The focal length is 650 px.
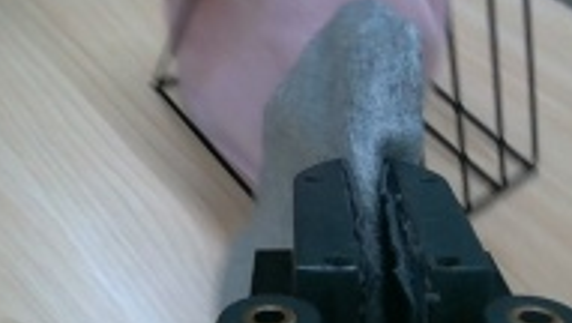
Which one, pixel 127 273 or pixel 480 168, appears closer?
pixel 127 273

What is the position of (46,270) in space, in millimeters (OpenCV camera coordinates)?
(-121, 56, 332)

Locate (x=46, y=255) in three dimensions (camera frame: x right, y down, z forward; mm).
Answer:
(-123, 49, 338)

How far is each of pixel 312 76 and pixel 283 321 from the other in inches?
3.18

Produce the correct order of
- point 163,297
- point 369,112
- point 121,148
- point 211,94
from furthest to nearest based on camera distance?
point 121,148 → point 211,94 → point 163,297 → point 369,112

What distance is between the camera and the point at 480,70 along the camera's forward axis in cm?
46.3

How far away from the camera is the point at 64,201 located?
36.2cm

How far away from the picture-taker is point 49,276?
33.1 centimetres

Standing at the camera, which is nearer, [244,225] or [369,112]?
[369,112]

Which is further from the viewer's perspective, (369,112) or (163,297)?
(163,297)

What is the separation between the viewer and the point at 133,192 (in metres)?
0.37

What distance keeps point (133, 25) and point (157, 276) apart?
0.21 m

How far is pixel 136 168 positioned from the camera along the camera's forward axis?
38.0cm

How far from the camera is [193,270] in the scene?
0.34 metres

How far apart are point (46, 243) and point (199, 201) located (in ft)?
0.27

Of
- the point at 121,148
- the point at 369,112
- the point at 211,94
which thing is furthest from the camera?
the point at 121,148

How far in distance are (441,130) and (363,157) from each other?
30.8 centimetres

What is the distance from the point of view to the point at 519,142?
1.365 feet

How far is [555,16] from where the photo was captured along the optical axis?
51.3 cm

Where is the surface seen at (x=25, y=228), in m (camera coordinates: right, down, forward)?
(-0.138, 0.036, 0.348)

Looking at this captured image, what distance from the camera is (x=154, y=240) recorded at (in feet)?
1.15

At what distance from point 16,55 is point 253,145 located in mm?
193

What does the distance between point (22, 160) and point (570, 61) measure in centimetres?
38.4
